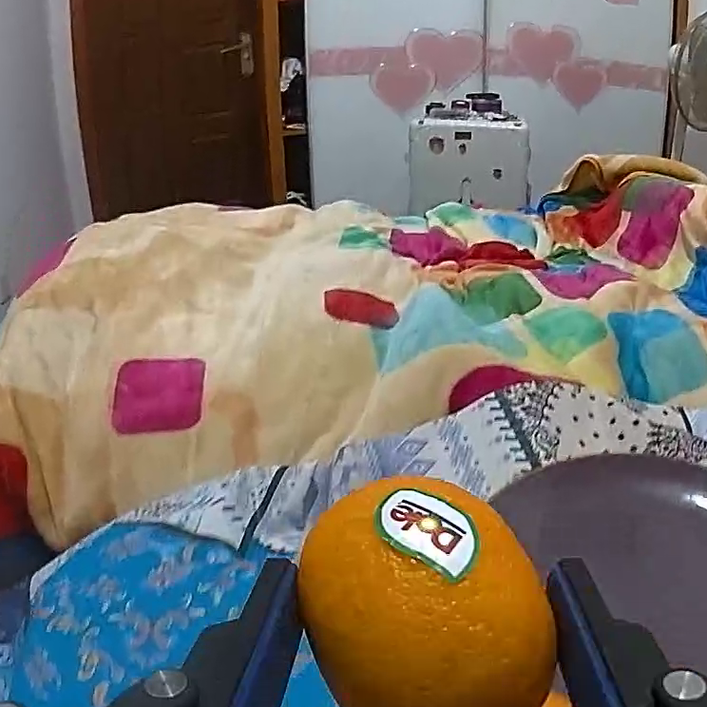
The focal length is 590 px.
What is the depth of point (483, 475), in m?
0.434
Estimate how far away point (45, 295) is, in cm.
57.0
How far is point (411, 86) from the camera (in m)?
1.757
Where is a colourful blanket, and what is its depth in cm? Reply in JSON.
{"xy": [185, 344], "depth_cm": 54.1}
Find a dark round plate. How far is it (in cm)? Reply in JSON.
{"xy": [692, 555], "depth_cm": 28.9}
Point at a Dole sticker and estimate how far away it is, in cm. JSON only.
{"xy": [428, 529], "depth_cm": 9.9}
